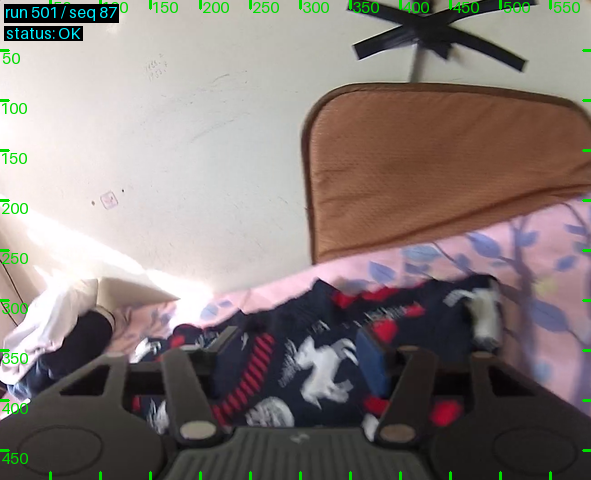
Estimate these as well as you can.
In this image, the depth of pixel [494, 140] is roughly 31.4 centimeters.
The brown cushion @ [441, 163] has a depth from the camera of 33.7 centimeters.
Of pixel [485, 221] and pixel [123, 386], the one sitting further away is pixel [485, 221].
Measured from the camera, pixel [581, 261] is 21.6 centimeters away.
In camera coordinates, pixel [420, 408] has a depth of 6.1 centimeters.
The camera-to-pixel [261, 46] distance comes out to 32.7 centimeters.
